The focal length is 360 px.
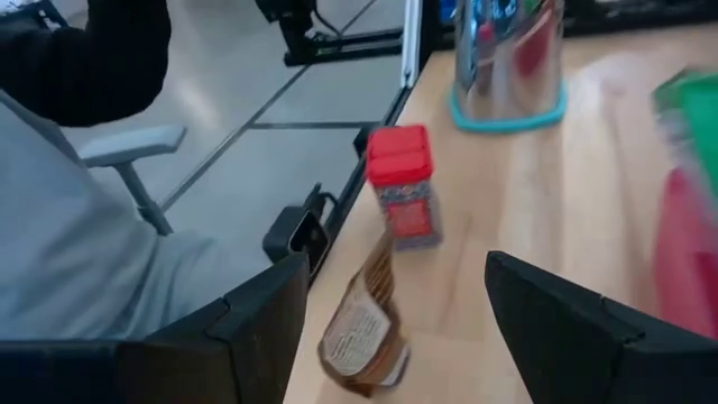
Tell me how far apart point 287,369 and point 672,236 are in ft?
0.74

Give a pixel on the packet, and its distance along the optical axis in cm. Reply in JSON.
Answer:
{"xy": [361, 326], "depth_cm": 18.6}

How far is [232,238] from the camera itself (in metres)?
1.61

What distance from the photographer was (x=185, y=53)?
4.17 meters

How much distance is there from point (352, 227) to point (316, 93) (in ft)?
7.68

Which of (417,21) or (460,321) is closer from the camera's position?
(460,321)

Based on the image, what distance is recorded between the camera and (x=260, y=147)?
215.5cm

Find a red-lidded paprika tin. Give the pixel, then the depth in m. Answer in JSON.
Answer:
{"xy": [401, 184], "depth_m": 0.254}

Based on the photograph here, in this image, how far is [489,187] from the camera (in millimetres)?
331

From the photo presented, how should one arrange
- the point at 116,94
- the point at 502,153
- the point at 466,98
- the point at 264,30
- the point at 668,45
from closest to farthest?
1. the point at 502,153
2. the point at 466,98
3. the point at 668,45
4. the point at 116,94
5. the point at 264,30

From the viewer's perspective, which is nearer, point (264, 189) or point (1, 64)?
point (1, 64)

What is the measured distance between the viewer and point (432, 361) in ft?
0.76

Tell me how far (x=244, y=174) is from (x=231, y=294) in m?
2.01

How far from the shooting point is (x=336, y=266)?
0.31 metres

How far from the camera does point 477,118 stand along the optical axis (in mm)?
392

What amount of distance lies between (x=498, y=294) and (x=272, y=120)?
2439mm

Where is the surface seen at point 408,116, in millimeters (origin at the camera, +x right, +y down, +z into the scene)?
(61, -111, 457)

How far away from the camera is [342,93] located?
2.42m

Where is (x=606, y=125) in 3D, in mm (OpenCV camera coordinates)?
(240, -77, 352)
